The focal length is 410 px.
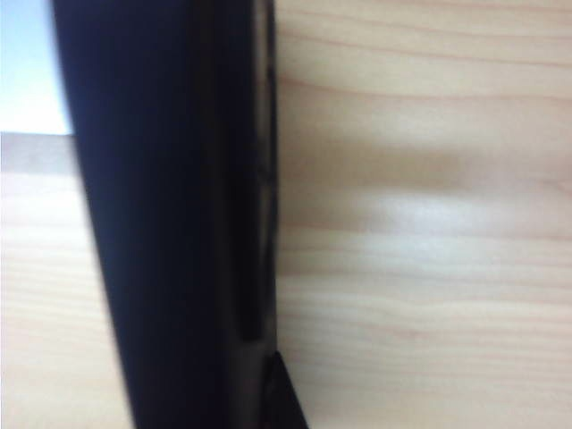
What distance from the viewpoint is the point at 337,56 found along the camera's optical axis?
0.10 m

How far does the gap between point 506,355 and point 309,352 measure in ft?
0.21

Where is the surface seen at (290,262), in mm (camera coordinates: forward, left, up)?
(128, 0, -16)

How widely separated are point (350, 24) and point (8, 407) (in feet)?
0.65

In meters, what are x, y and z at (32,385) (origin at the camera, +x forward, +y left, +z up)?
(0.162, 0.103, -0.069)

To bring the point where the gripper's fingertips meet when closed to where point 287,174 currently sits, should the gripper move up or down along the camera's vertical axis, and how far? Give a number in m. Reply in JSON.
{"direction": "up", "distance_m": 0.048}

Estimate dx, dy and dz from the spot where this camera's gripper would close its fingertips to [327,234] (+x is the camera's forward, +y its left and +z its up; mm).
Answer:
(27, -20, 31)

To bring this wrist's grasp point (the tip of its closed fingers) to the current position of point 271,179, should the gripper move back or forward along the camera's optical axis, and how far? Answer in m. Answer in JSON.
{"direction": "forward", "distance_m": 0.021}

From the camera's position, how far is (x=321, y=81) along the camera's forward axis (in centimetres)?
10.5

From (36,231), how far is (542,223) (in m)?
0.15

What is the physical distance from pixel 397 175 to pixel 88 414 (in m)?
0.15

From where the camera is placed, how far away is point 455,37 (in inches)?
3.87

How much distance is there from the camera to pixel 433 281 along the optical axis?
126 mm

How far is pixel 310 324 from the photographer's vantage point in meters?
0.14

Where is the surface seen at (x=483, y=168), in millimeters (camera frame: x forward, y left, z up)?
(111, -52, 12)

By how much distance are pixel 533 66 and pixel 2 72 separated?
125 millimetres

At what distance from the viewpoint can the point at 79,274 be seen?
13.8 centimetres

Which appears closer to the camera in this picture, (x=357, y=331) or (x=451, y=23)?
(x=451, y=23)

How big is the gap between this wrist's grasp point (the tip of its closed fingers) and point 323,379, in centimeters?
6.0

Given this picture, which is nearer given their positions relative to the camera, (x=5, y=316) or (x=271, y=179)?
(x=271, y=179)

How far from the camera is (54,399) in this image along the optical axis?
0.539 ft

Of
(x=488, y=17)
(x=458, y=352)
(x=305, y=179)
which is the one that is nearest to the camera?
(x=488, y=17)

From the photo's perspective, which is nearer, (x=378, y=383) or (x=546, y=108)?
(x=546, y=108)

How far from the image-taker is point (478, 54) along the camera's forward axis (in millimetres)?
99

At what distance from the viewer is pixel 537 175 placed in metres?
0.11

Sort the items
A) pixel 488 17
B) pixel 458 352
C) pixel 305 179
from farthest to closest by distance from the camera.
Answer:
1. pixel 458 352
2. pixel 305 179
3. pixel 488 17

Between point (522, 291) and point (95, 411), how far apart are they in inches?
6.50
